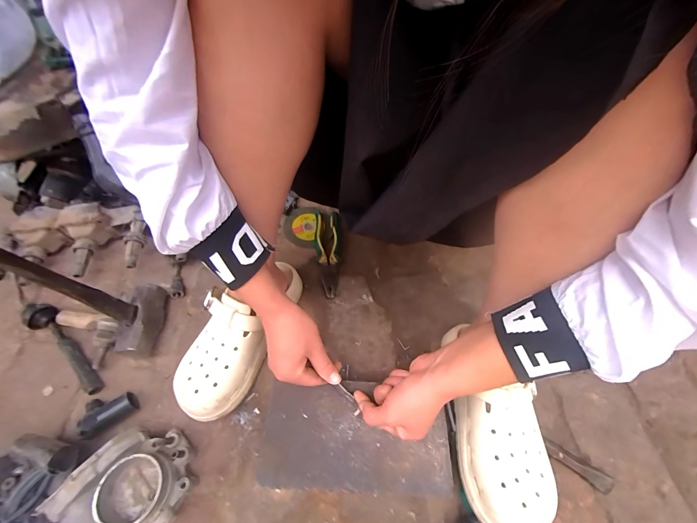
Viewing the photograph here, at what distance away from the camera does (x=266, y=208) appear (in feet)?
1.11

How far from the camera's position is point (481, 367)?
0.28 m

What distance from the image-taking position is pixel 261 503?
1.209ft

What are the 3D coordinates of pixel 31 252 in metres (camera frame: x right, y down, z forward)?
(-0.531, -0.016, 0.498)

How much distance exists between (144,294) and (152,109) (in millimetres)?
345

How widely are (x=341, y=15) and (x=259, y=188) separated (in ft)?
0.54

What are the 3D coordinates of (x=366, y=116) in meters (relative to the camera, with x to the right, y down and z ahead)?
(0.016, -0.130, 0.266)

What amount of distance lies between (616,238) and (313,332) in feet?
0.98

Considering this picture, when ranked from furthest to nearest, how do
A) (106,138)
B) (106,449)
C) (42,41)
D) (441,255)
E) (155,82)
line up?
1. (42,41)
2. (441,255)
3. (106,449)
4. (106,138)
5. (155,82)

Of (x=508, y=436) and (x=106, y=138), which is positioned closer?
(x=106, y=138)

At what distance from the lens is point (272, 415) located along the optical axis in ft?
1.22

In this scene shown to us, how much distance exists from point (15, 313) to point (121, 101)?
48.6 centimetres

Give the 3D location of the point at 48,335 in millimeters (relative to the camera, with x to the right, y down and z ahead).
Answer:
(-463, 115, 459)

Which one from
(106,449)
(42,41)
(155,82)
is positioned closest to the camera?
(155,82)

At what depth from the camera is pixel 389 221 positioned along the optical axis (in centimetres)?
32.8

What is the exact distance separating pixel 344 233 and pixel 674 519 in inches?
24.33

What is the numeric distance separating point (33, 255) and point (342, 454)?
592 millimetres

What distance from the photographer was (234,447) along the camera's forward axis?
1.314ft

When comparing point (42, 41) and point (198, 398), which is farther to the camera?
point (42, 41)

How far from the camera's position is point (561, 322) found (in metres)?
0.25

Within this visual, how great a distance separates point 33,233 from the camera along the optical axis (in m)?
0.50

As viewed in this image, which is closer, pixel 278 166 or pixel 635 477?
pixel 278 166

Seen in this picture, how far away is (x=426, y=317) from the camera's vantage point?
0.51m
